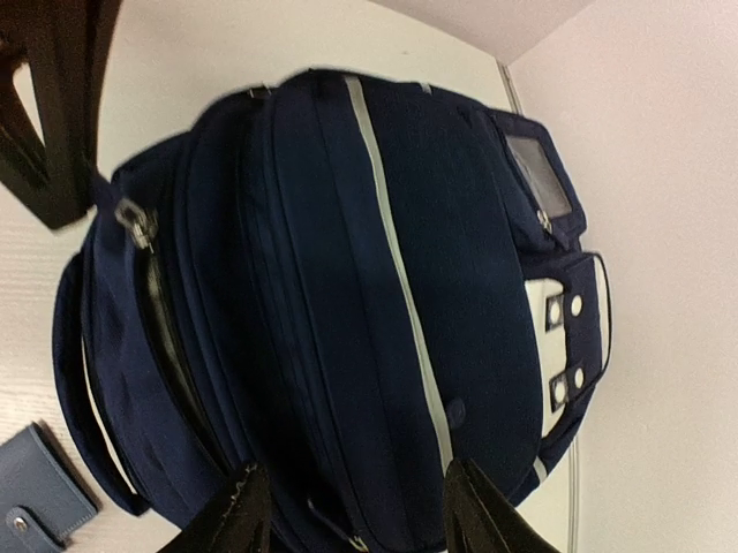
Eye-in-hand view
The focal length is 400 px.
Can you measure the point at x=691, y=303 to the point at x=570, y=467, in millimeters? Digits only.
258
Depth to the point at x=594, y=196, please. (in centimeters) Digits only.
47.8
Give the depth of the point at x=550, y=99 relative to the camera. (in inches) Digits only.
21.4
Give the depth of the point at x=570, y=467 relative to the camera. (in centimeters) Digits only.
43.4
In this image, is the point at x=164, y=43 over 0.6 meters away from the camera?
No.
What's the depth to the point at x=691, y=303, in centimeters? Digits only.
34.8
